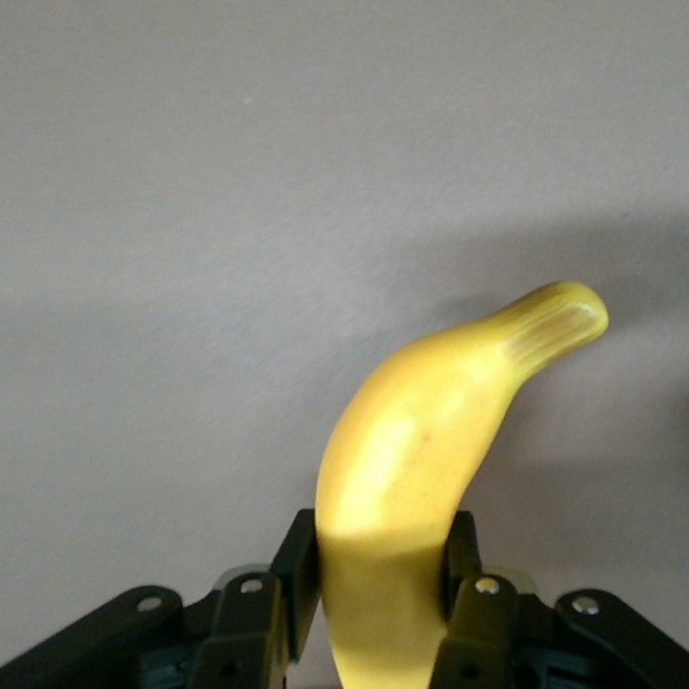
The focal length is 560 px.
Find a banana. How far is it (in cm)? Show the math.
Pixel: (411, 438)
Edge pixels: (333, 652), (504, 308)
Span in the image = sqrt((504 - 333)^2 + (652 - 308)^2) = 384 px
True span: about 10.0 cm
Depth = focal length * true span / span in the image = 560 * 10.0 / 384 = 14.6 cm
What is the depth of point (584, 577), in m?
0.18
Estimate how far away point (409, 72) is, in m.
0.17
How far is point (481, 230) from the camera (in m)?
0.17
